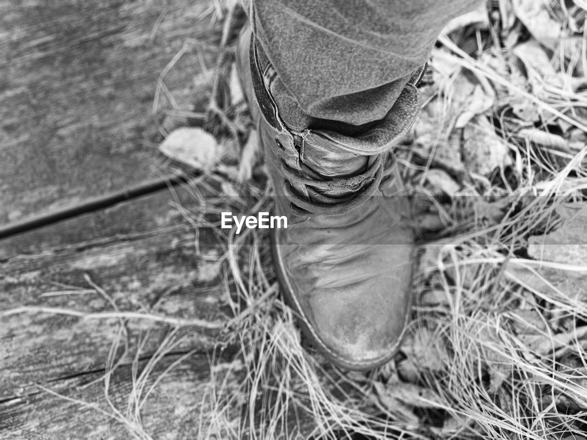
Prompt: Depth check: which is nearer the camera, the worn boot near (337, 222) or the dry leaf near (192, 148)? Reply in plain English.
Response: That's the worn boot.

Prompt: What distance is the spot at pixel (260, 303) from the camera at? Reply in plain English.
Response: 52.2 centimeters or so.

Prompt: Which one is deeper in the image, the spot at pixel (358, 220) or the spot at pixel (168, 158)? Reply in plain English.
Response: The farther one is the spot at pixel (168, 158).

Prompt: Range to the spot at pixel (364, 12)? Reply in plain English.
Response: That's 31.7 centimeters.

